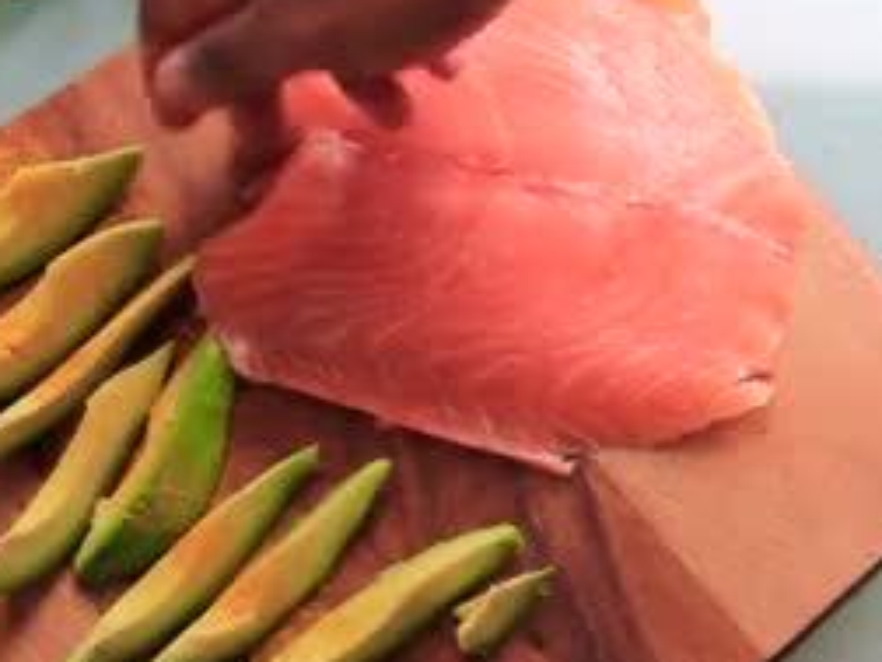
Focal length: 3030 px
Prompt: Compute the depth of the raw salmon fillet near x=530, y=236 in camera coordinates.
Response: 929 millimeters.

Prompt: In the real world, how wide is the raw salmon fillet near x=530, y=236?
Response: 184 millimeters.

